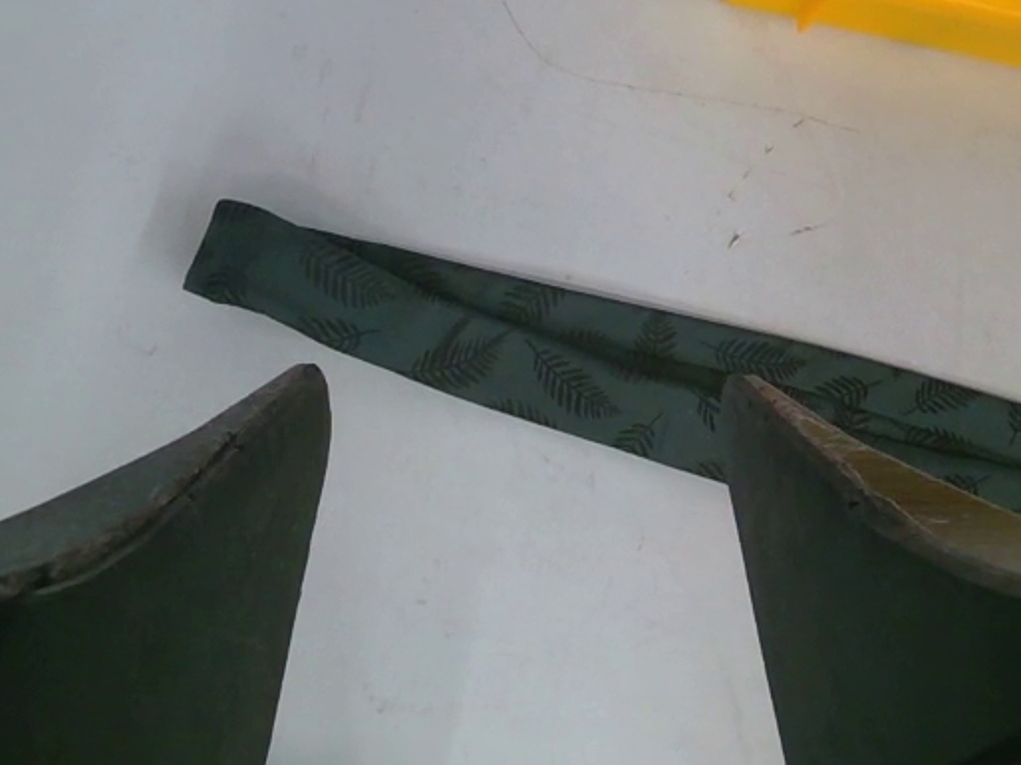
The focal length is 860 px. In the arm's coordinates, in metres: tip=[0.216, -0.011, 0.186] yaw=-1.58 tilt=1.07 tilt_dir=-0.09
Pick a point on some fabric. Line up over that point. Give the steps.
Fabric: at (608, 368)
Spot straight below the gripper: (453, 421)
Offset right in the image ≈ 0.059 m
Offset up in the image ≈ 0.021 m
Image right, in the arm's axes = (cos(yaw), sin(yaw)) = (cos(-1.58), sin(-1.58)) = (-0.009, -1.000)
Image up, in the arm's axes = (-sin(yaw), cos(yaw)) = (1.000, -0.009)
Move = offset right × image right + offset up × image up = 0.059 × (-0.009, -1.000) + 0.021 × (1.000, -0.009) = (0.020, -0.059) m
Goal = tip + move = (0.216, -0.011) + (0.020, -0.059) = (0.236, -0.070) m
Distance to move = √(0.020² + (-0.059)²) = 0.062 m
Lined up already (within 0.02 m)? 0.062 ≥ 0.02, so no
